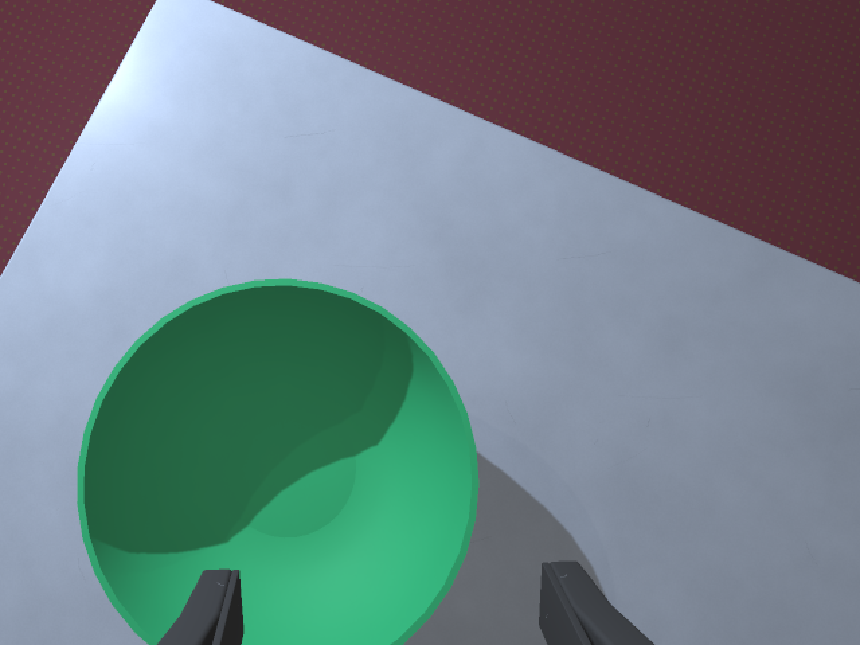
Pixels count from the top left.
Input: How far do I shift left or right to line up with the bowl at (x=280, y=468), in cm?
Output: left 4.5 centimetres
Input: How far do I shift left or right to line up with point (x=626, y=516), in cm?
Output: right 13.1 centimetres
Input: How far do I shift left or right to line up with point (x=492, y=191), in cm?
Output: right 6.9 centimetres
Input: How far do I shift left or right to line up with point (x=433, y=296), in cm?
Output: right 3.5 centimetres
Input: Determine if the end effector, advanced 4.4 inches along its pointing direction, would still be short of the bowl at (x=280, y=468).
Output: yes
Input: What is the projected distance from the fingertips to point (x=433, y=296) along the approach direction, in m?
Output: about 0.182 metres
